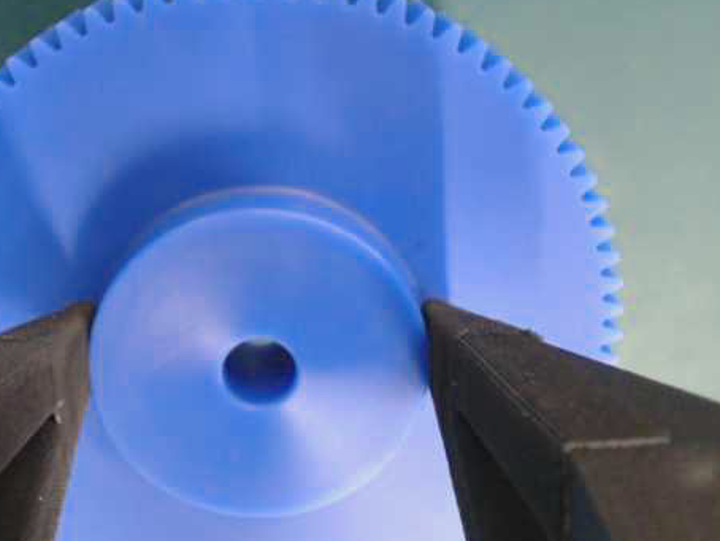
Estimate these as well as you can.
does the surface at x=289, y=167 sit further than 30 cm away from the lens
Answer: Nope
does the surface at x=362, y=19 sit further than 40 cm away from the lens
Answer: Nope
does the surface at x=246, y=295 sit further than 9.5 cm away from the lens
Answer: Yep
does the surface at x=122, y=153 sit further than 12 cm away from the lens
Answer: Yep
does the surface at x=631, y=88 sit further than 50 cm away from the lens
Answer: Nope
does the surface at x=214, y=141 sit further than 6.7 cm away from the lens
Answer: Yep
